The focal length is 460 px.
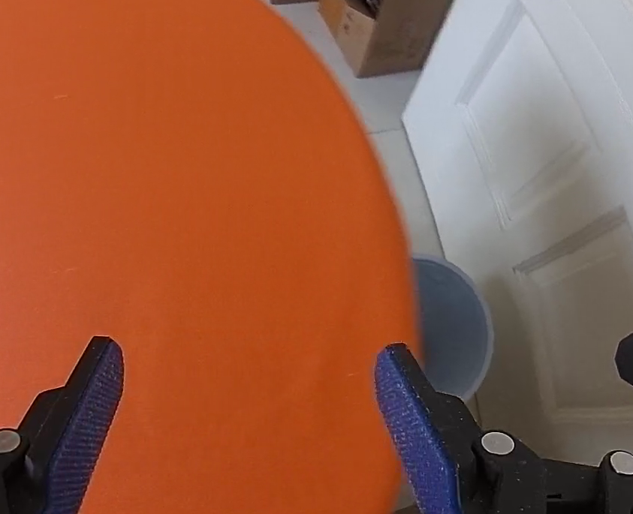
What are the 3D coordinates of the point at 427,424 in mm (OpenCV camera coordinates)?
(23, 33, 90)

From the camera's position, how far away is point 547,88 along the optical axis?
604 millimetres

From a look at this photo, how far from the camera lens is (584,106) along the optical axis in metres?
0.533

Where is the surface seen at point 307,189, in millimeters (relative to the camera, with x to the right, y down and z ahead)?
(-5, -38, 267)

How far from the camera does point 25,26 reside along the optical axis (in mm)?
283

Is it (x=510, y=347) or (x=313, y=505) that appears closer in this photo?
(x=313, y=505)

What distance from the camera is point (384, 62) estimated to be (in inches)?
45.16

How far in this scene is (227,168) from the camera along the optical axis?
0.267 m

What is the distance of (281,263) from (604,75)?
0.488 meters

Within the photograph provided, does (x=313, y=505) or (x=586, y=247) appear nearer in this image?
(x=313, y=505)

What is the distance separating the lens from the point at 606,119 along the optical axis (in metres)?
0.499

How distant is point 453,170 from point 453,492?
0.953 m

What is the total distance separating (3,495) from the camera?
0.190ft

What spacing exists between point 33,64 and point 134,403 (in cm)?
24.2

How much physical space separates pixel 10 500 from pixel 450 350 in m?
0.875

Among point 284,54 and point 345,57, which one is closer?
point 284,54

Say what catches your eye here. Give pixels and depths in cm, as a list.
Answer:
- round orange table (110, 192): 25.5 cm
- bin (451, 320): 86.3 cm

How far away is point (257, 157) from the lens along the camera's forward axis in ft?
0.886
